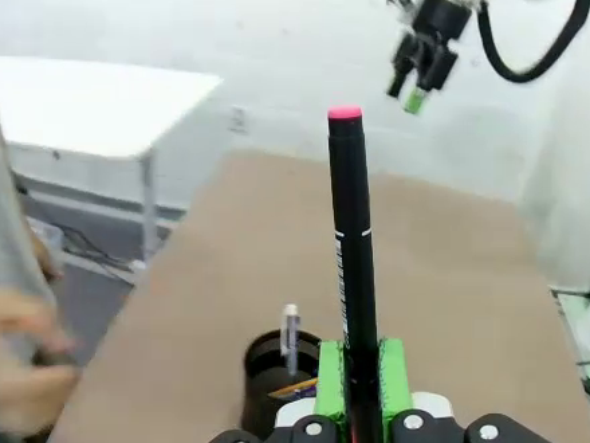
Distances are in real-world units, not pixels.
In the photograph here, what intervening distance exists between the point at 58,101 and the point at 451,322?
40.69 inches

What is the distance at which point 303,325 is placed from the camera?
22.75 inches

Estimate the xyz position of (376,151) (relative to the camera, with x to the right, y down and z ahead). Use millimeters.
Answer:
(319, -282, 1902)

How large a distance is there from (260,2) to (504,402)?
162.0cm

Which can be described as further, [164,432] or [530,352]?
[530,352]

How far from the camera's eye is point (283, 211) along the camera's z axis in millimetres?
787

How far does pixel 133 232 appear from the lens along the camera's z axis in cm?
218.3

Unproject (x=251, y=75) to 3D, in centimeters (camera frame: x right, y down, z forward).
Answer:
(-17.9, -57.4, 186.5)

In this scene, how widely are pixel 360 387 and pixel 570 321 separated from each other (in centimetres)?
88.0

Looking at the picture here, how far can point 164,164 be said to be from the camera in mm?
2161

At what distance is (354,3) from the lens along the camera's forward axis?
1633 millimetres

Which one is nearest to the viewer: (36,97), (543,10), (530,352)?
(530,352)

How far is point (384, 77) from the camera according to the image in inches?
69.09

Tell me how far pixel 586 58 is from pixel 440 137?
2.126 ft

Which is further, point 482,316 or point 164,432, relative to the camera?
point 482,316

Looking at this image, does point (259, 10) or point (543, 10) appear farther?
point (259, 10)

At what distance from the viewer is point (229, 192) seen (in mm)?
821

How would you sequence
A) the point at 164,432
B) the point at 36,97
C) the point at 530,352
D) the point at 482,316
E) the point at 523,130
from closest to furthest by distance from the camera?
1. the point at 164,432
2. the point at 530,352
3. the point at 482,316
4. the point at 36,97
5. the point at 523,130

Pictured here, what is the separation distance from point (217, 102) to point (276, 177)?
1.190 m

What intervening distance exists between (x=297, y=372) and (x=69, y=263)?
5.917 ft

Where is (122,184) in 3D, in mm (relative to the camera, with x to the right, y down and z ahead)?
(-840, -181, 2265)

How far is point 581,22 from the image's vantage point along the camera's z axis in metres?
0.520

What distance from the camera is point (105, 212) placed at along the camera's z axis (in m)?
2.289
